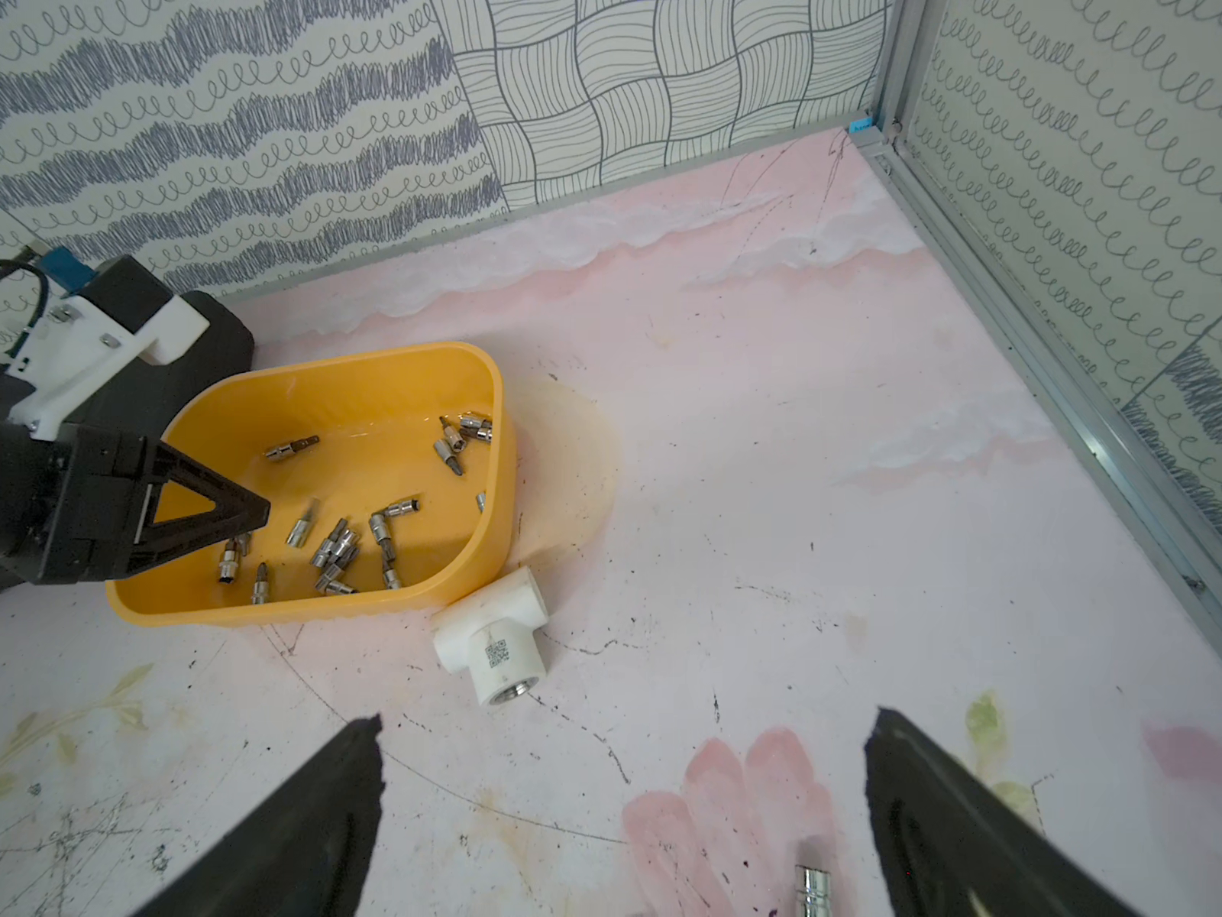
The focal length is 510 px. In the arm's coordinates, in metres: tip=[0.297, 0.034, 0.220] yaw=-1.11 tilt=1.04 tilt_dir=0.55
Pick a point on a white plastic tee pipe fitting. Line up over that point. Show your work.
White plastic tee pipe fitting: pixel (492, 636)
Spot straight below the gripper: (684, 780)
Error right in the picture ~ -0.097 m
Error up in the picture ~ 0.061 m
Picture right, in the arm's axes = (cos(yaw), sin(yaw)) = (cos(-1.11), sin(-1.11)) = (0.445, -0.896)
Picture up, in the arm's axes = (-sin(yaw), cos(yaw)) = (0.896, 0.445)
Move = error right * picture right + error up * picture up = -0.097 * (0.445, -0.896) + 0.061 * (0.896, 0.445) = (0.011, 0.114) m
Target = tip + move = (0.297, 0.034) + (0.011, 0.114) = (0.308, 0.148) m
Distance to move = sqrt(0.011**2 + 0.114**2) = 0.115 m
Lined up to begin with (within 0.02 m)? 0.115 >= 0.02, so no
